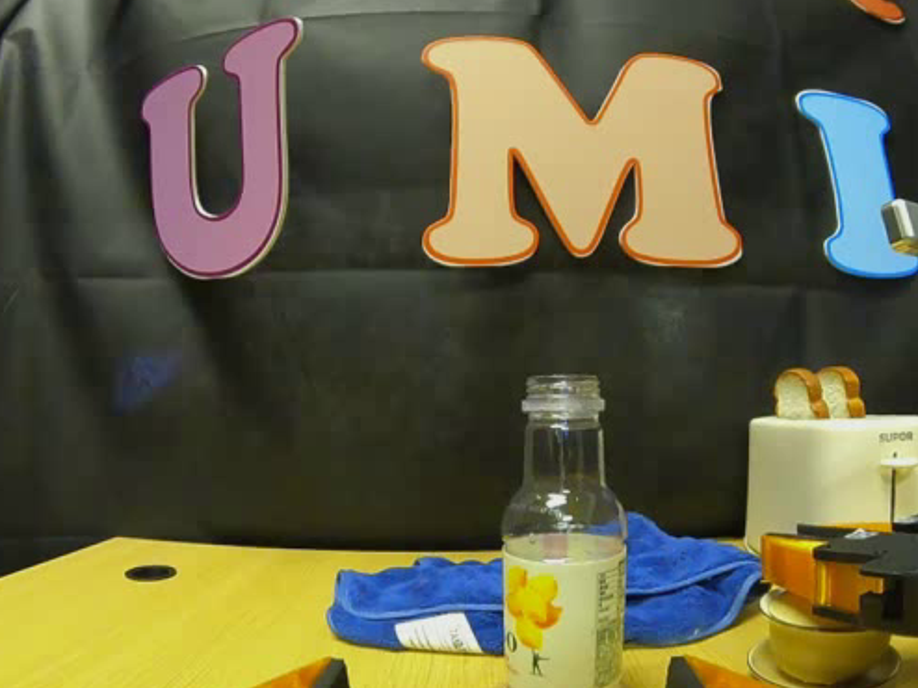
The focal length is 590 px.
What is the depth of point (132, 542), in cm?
62.2
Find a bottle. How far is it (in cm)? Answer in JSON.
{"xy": [562, 525], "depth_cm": 25.6}
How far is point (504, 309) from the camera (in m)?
0.622
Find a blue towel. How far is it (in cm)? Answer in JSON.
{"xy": [422, 603], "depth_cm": 41.8}
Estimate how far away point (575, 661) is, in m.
0.254
